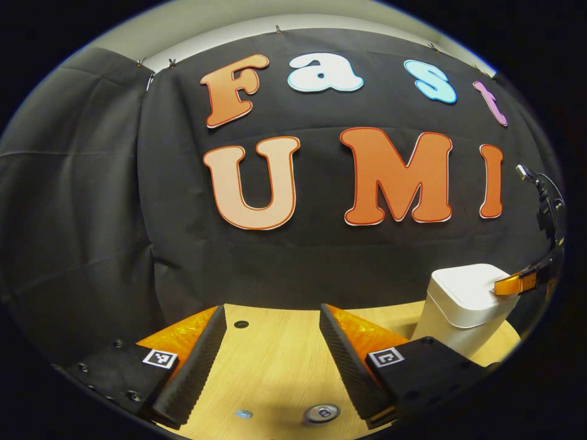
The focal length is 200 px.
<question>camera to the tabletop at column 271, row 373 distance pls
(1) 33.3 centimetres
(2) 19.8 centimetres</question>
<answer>(1) 33.3 centimetres</answer>
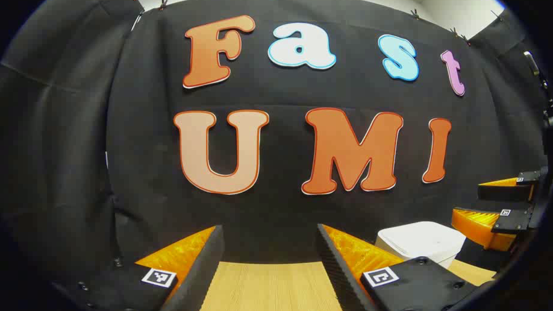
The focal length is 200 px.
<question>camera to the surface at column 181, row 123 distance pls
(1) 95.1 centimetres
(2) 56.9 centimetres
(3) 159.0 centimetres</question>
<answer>(2) 56.9 centimetres</answer>
